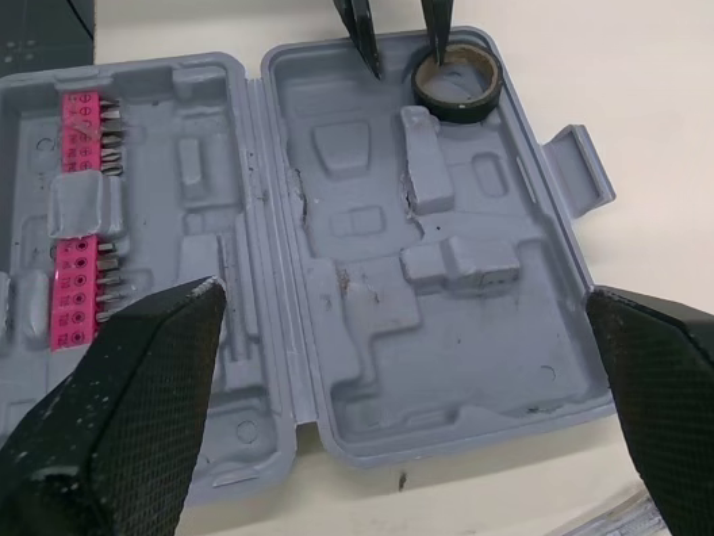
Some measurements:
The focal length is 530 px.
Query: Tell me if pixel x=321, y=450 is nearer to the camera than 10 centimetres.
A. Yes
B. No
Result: B.
